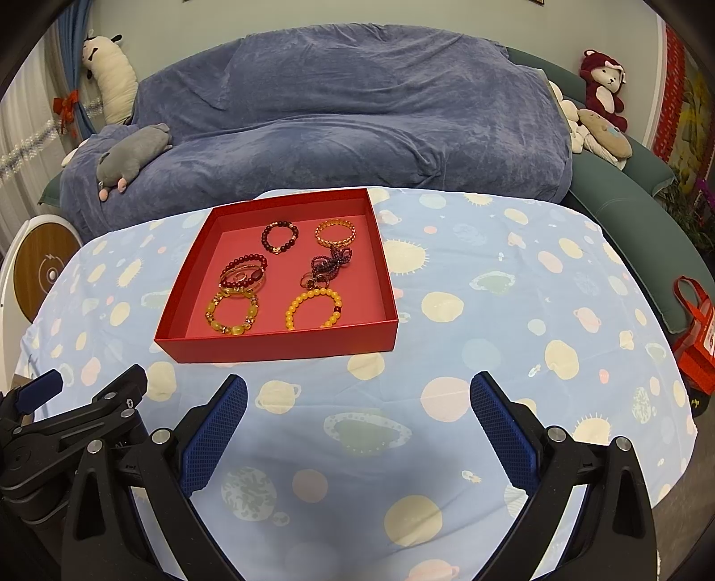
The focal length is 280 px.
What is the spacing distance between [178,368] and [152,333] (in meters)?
0.079

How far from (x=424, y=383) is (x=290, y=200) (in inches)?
12.15

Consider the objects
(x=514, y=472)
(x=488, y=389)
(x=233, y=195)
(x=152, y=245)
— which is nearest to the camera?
(x=514, y=472)

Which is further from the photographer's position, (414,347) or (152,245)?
(152,245)

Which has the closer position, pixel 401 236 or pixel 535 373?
pixel 535 373

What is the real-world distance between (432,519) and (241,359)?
8.97 inches

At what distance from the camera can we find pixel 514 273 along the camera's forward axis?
33.1 centimetres

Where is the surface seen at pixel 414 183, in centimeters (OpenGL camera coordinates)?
(18.2, 38.9, -85.0)

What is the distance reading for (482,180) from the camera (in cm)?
83.1

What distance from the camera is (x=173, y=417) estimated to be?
0.217 metres

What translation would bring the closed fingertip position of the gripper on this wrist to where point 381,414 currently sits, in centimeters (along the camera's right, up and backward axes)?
(1.9, -6.2, -9.7)

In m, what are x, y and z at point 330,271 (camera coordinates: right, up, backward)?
(-0.035, 0.036, -0.335)

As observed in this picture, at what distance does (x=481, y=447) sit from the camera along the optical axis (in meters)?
0.200

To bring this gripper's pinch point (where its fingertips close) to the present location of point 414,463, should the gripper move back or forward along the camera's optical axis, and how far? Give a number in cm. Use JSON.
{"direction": "forward", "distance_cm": 6.8}

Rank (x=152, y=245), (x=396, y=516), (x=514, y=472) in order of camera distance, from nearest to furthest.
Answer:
(x=514, y=472), (x=396, y=516), (x=152, y=245)

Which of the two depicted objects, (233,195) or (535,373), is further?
(233,195)

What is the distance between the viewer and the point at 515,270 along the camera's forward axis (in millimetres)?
335

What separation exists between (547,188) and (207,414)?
3.934ft

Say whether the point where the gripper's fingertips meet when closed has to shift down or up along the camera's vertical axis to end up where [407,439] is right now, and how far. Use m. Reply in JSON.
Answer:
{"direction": "down", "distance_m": 0.080}

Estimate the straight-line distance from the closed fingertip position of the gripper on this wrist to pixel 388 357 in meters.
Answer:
0.137

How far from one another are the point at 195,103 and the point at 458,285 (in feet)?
4.939

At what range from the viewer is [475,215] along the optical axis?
416 millimetres

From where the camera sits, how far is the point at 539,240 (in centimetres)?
37.9

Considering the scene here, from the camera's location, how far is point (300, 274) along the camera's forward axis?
0.337 metres

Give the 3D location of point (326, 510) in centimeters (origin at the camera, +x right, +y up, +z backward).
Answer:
(-2.5, -16.6, -17.3)

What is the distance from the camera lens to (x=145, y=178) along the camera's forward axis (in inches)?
30.18

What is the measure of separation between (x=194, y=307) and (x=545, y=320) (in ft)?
1.424
